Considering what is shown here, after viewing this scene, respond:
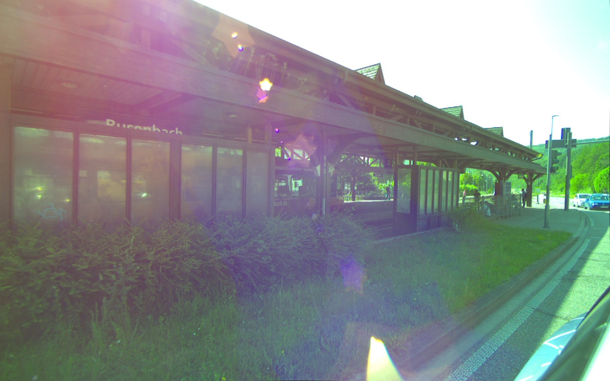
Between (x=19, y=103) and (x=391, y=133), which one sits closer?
(x=19, y=103)

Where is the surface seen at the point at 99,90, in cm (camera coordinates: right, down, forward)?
(-297, -137, 466)

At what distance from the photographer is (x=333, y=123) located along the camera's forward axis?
6.50 m

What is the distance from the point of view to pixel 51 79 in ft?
13.5

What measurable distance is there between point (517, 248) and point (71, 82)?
29.5 ft

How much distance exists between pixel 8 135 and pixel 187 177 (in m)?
2.07

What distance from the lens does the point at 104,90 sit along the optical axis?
4596 mm

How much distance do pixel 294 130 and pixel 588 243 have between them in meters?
9.04

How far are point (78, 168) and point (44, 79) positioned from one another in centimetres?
132

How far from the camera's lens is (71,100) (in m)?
5.32

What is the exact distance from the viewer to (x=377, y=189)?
40.7 metres

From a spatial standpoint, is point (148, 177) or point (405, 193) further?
point (405, 193)

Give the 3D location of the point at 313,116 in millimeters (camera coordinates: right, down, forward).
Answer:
(242, -1275, 5977)

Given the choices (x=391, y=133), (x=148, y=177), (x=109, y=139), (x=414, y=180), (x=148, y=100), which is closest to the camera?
(x=109, y=139)

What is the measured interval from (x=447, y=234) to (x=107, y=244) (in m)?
10.4

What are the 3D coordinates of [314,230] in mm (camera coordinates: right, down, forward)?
(234, 739, 5511)

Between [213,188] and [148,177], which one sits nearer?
[148,177]

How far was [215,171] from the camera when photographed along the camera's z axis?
17.0 ft

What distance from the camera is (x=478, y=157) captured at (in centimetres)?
1522

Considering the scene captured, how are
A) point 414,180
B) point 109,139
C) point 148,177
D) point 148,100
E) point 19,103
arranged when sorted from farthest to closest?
point 414,180 → point 19,103 → point 148,100 → point 148,177 → point 109,139

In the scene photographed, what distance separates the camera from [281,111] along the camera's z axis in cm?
543

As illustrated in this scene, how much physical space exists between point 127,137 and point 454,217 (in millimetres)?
9879

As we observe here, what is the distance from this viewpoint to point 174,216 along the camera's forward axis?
474 cm
